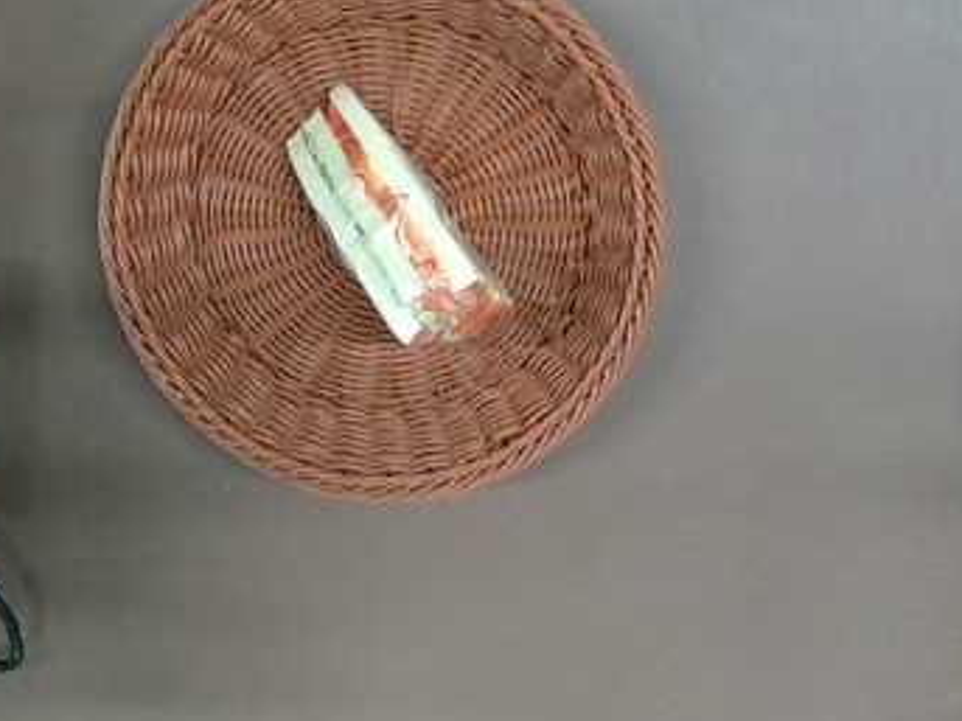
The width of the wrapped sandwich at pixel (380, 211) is 54 mm.
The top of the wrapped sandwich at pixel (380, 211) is 121 mm above the tabletop.
